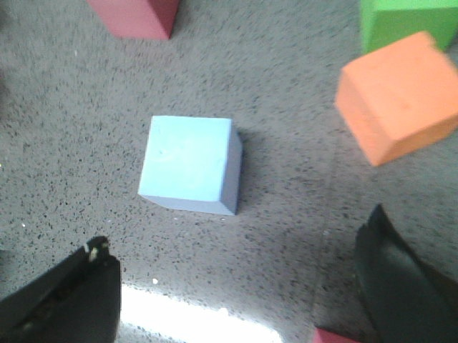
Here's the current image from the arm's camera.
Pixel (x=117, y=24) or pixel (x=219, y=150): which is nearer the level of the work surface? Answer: pixel (x=117, y=24)
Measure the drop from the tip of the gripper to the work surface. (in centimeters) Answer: 16.2cm
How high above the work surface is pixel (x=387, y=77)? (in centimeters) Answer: 6.0cm
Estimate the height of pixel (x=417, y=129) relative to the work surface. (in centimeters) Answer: 6.0cm
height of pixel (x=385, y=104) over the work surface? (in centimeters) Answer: 6.0cm
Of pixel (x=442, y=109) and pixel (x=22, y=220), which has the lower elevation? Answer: pixel (x=22, y=220)
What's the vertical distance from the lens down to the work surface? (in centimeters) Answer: 28.1cm
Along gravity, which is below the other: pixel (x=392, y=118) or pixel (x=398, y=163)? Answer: pixel (x=398, y=163)
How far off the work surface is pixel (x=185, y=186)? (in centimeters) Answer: 5.9cm
